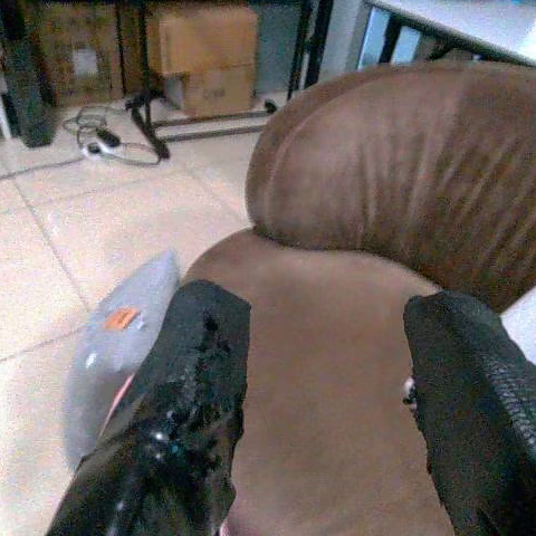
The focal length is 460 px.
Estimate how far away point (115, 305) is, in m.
0.723
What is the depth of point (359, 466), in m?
0.518
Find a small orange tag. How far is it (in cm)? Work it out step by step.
Position in the image: (120, 318)
Opposite edges: (108, 330), (131, 307)
Apparent span = sqrt((131 - 108)**2 + (330 - 307)**2) = 33 px
Real span ~ 4.7 cm
Depth = focal length * real span / apparent span = 460 * 4.7 / 33 = 65.5 cm
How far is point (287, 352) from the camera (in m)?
0.621
